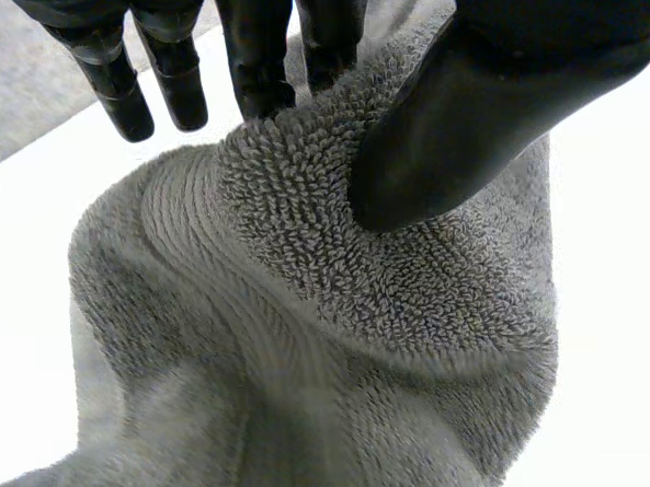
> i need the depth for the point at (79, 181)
51.8 centimeters
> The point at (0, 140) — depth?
64.0 centimeters
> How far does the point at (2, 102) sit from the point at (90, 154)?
20.2 centimeters
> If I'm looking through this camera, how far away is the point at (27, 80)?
65.3 centimeters
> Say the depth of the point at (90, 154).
57.0 centimeters
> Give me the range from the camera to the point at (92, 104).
72.6 centimeters
